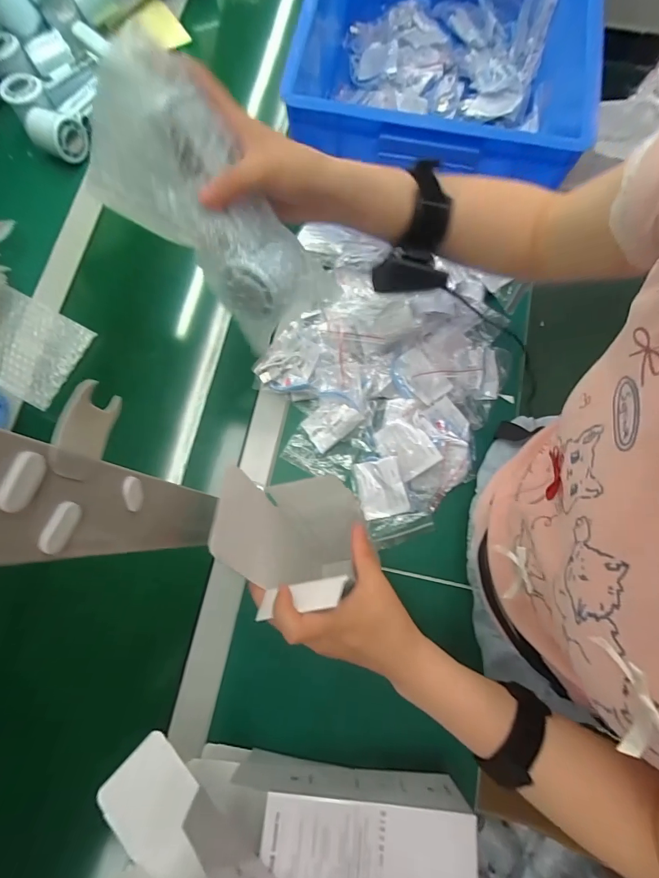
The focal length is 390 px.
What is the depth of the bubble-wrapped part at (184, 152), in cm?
29.4
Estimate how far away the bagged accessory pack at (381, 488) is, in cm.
47.5
